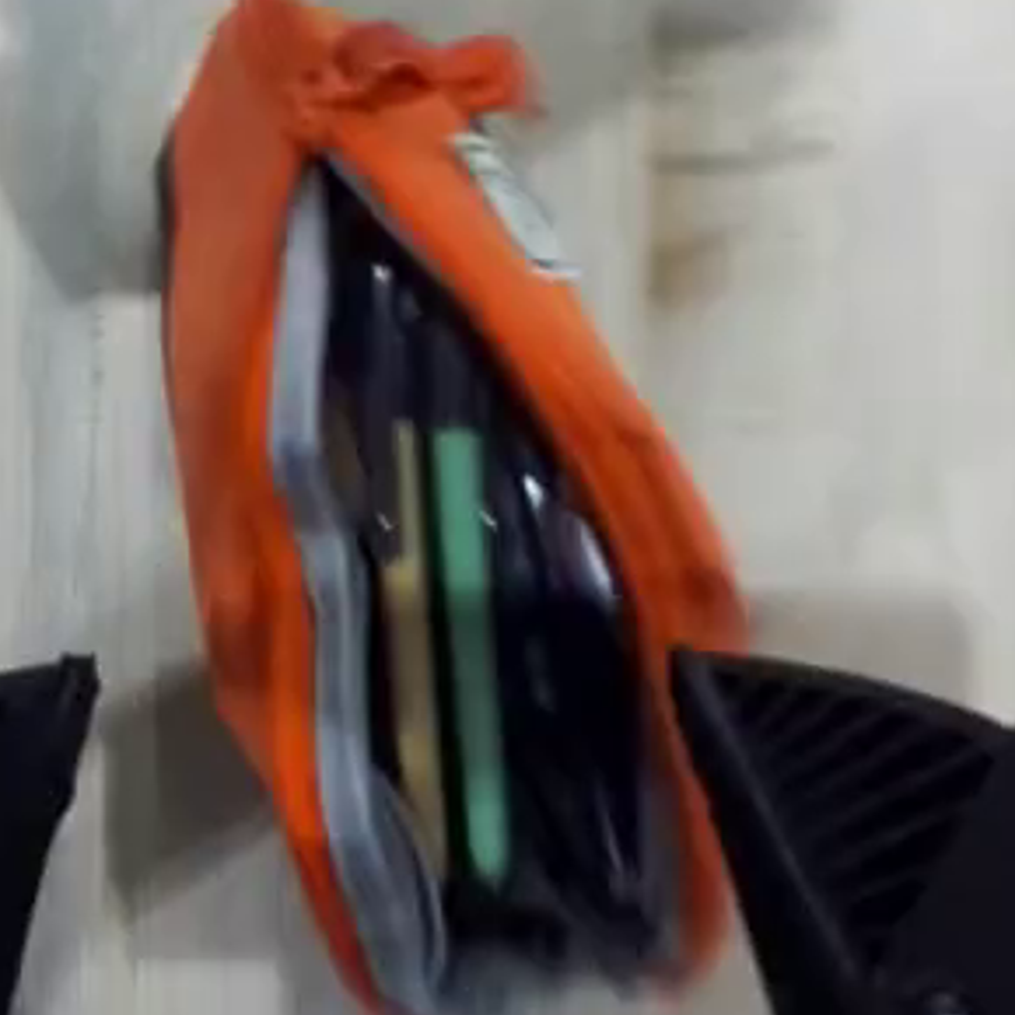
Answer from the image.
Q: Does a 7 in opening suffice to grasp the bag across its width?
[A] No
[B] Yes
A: B
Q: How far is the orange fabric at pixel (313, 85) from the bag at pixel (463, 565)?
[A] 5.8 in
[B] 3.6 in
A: B
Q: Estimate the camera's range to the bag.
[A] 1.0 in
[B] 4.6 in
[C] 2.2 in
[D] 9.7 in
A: D
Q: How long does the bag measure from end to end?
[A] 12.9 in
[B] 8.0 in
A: B
